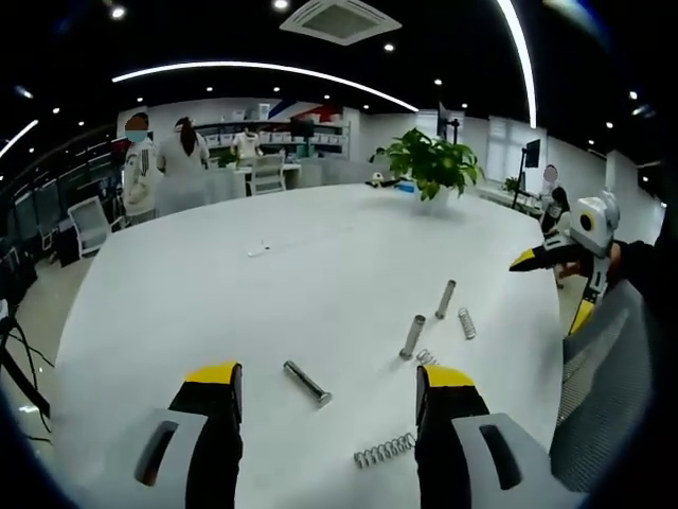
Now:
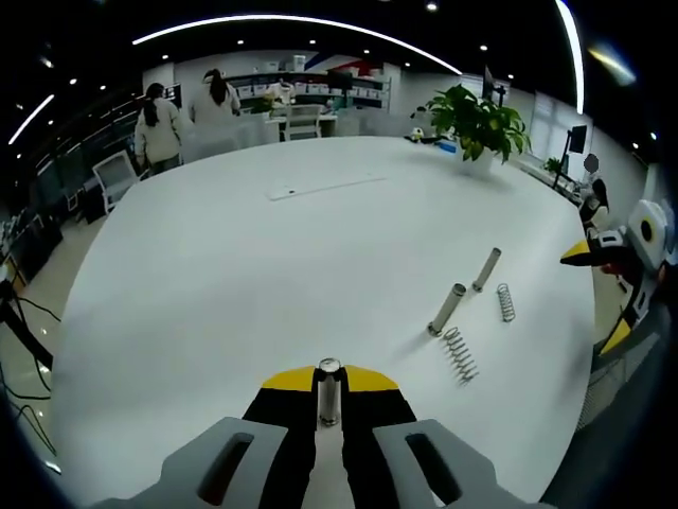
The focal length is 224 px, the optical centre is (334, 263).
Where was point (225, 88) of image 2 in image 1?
[194, 138]
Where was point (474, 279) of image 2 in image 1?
[436, 309]
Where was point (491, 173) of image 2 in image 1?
[448, 207]
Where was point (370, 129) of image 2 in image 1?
[332, 176]
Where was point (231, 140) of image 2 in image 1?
[200, 193]
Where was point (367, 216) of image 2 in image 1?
[335, 266]
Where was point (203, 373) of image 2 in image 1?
hidden
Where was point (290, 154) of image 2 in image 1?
[259, 209]
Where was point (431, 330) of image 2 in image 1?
[403, 355]
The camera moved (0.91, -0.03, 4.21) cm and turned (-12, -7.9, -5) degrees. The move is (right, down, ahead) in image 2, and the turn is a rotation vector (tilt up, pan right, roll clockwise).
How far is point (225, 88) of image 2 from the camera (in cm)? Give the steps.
Match in image 1: (194, 138)
Lens distortion: too large to triangulate
Depth: about 151.0 cm
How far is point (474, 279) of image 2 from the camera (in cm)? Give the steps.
Match in image 1: (436, 309)
Lens distortion: too large to triangulate
Depth: about 24.9 cm
